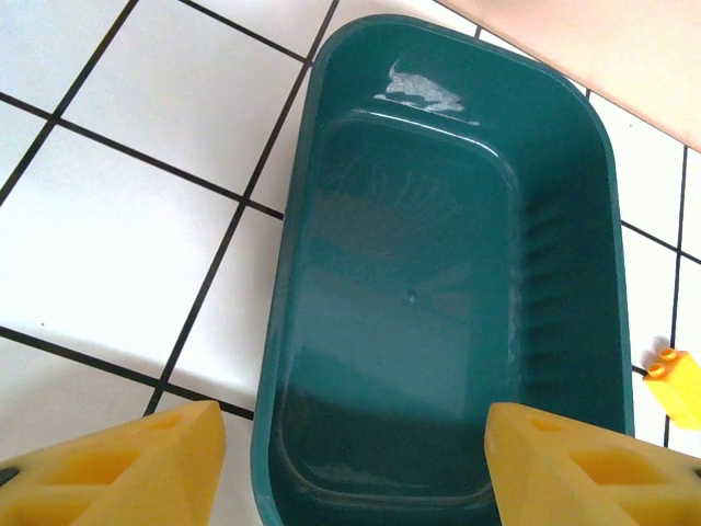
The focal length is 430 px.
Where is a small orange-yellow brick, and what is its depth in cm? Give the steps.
Pixel: (673, 378)
Edge pixels: (672, 350), (672, 421)
Size in the image = 421 - 350 = 71 px
Physical size ≈ 4.5 cm
Depth = focal length * physical size / size in the image = 430 * 4.5 / 71 = 27.3 cm
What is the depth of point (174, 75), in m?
0.235
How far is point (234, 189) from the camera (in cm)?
23.0
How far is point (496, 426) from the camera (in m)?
0.088
